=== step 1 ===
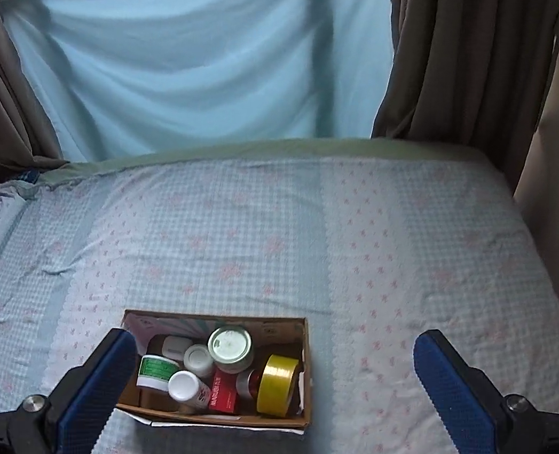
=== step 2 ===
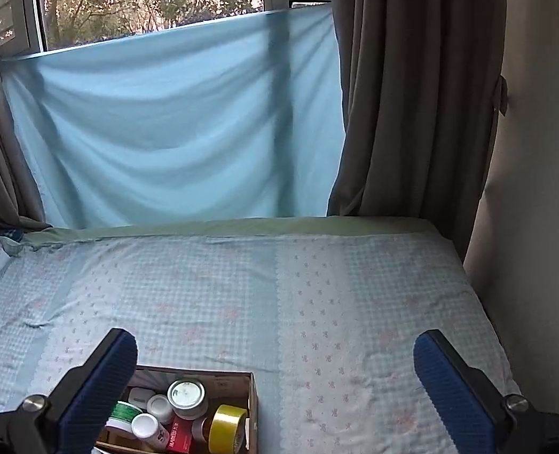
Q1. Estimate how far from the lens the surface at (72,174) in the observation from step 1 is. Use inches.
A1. The surface at (72,174) in the observation from step 1 sits about 37.1 in away.

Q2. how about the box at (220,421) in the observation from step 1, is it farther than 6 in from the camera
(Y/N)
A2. Y.

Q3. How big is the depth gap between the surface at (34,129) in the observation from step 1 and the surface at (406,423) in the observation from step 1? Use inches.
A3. That's about 20.7 in.

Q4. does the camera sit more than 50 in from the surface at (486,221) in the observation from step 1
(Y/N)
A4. N.

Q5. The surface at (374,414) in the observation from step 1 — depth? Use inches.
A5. The camera is 17.8 in from the surface at (374,414) in the observation from step 1.

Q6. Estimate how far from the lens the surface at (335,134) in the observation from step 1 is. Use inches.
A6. The surface at (335,134) in the observation from step 1 sits about 44.4 in away.

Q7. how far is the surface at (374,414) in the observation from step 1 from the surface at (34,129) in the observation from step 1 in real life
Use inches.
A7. Estimated: 54.5 in.

